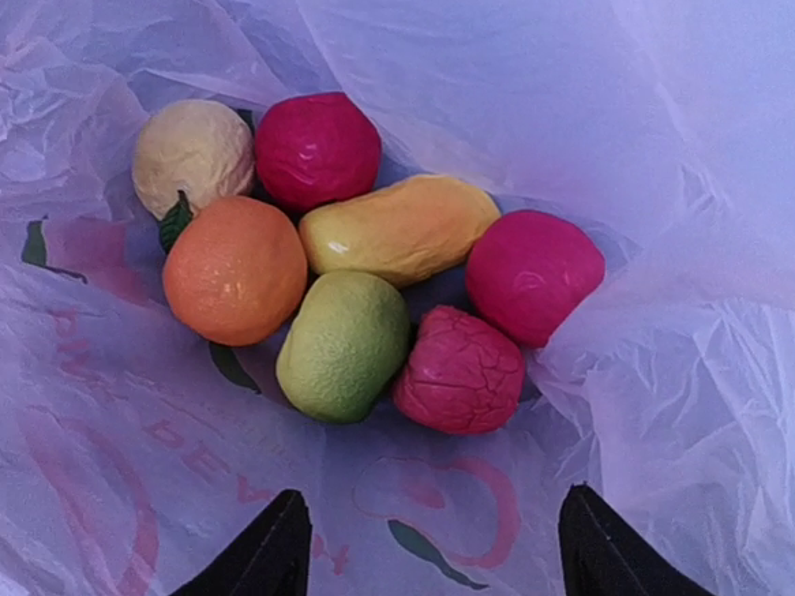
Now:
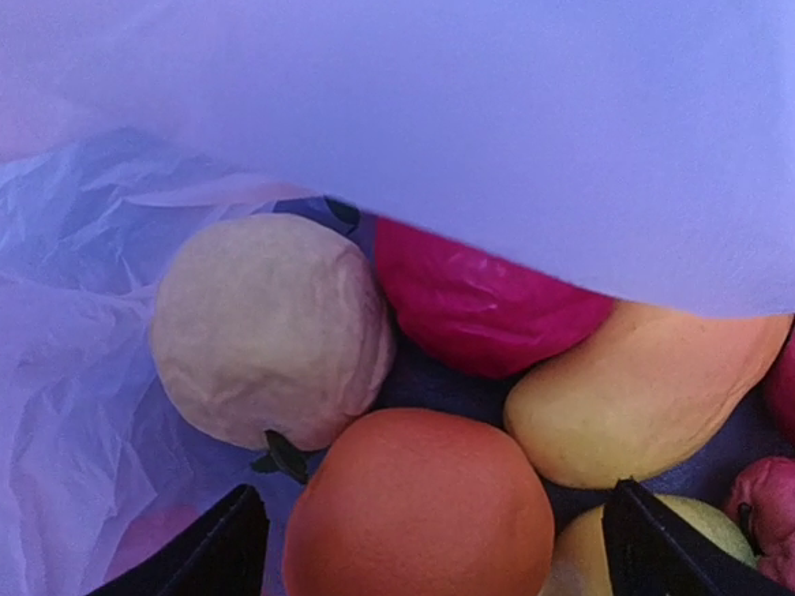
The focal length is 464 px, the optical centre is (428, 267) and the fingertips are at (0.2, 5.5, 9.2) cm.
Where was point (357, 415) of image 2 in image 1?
[225, 199]
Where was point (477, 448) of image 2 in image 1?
[259, 211]
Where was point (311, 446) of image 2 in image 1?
[197, 208]
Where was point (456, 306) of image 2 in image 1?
[281, 156]
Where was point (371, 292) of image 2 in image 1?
[248, 148]
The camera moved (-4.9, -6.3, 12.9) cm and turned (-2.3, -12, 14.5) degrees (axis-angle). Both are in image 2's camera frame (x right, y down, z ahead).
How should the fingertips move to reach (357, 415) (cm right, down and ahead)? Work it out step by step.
Same point in image 1: (225, 199)
Lens distortion: large, but it mostly cancels out here
With the camera's turn undone = (225, 199) rotated by (2.3, 12, -14.5) degrees = (319, 223)
Shift in y = 223 - 415 = -192 px
Pixels from centre = 223 - 267 = -44 px
Depth = (focal length * move down - pixels from centre * move ahead) / shift = (464 * (-6.3) - (-44) * 12.9) / (-192) = (-2923.2 - (-567.6)) / (-192) = -2355.6 / (-192) = 12.3 cm
Right of the camera: about -1.9 cm
Down from the camera: about 4.1 cm
Offset = (right, down, depth) - fingertips = (-1.9, 4.1, 12.3) - (0.2, 5.5, 9.2) = (-2.1, -1.4, 3.1) cm
If I closed now, would that point be between the fingertips? no
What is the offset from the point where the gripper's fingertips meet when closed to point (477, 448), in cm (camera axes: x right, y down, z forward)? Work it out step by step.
Same point in image 1: (259, 211)
Lens distortion: small
With the camera's turn undone = (259, 211) rotated by (2.3, 12, -14.5) degrees = (351, 226)
Shift in y = 226 - 448 = -222 px
Pixels from centre = 226 - 267 = -41 px
Depth = (focal length * move down - pixels from centre * move ahead) / shift = (464 * (-6.3) - (-41) * 12.9) / (-222) = (-2923.2 - (-528.9)) / (-222) = -2394.3 / (-222) = 10.8 cm
Right of the camera: about 1.2 cm
Down from the camera: about 4.5 cm
Offset = (right, down, depth) - fingertips = (1.2, 4.5, 10.8) - (0.2, 5.5, 9.2) = (1.0, -1.0, 1.6) cm
If I closed now, would that point be between the fingertips? no
